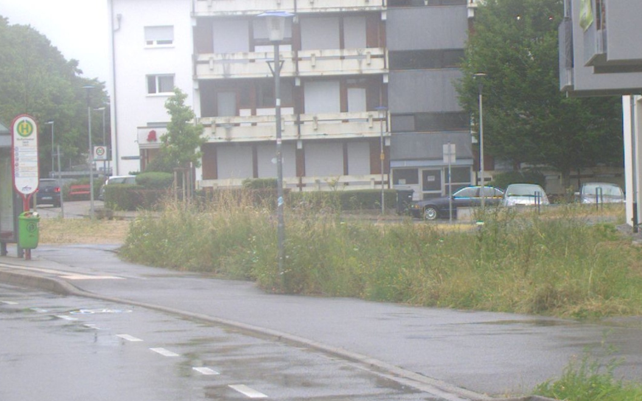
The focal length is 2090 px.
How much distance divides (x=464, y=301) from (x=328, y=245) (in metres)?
5.67

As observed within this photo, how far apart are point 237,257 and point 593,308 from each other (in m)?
13.5

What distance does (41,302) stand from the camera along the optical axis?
29.2 metres

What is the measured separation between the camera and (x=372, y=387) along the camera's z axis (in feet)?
50.7

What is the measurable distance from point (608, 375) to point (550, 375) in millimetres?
2803

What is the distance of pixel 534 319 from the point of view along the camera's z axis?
2461 cm

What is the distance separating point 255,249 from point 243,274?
5.05ft

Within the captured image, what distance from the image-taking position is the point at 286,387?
15.6 m

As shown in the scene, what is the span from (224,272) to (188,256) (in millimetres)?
2843

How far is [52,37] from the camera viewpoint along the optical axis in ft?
175

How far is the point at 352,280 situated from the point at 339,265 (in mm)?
770

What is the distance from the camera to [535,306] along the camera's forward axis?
24.4 metres

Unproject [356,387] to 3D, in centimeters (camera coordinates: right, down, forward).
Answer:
(27, 143, 1596)

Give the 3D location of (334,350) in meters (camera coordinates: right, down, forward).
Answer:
(0.12, 1.38, 19.31)

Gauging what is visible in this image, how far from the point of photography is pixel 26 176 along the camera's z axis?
43.1m

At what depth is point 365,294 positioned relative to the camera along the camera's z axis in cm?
2981

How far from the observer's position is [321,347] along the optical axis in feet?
64.7

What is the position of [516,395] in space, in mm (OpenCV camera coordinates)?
(1381, 1371, 14748)
